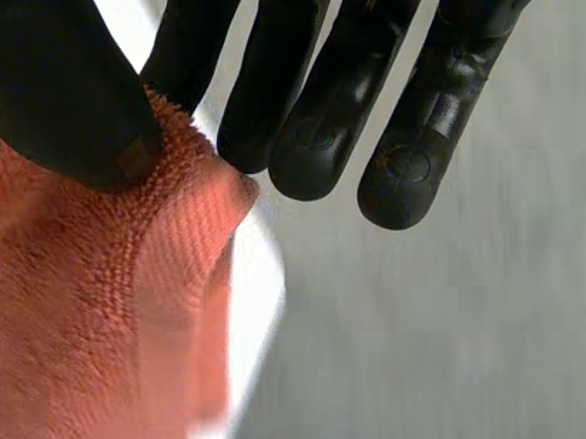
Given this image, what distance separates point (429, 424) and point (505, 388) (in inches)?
4.03

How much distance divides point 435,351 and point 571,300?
0.15 metres

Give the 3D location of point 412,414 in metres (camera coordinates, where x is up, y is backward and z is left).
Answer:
(-0.243, -0.724, -0.147)

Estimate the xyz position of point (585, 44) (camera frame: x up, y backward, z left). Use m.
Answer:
(0.163, -0.555, -0.270)

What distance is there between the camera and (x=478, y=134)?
598 mm

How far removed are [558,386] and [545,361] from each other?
0.04m

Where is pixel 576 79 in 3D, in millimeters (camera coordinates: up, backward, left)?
(134, -566, -268)

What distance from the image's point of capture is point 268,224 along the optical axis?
0.67 meters

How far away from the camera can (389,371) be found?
2.328 feet

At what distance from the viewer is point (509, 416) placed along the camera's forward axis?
70.1 centimetres

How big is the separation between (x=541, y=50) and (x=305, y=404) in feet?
1.63

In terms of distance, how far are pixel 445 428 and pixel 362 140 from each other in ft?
1.24

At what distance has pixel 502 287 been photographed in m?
0.65

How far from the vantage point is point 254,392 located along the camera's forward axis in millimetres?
761

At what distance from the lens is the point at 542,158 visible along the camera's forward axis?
596mm

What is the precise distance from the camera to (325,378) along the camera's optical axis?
73.0cm

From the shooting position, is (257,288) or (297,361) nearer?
(257,288)

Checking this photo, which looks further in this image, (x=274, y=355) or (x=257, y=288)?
(x=274, y=355)

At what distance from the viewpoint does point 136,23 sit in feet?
1.84

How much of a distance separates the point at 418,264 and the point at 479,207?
9.1cm
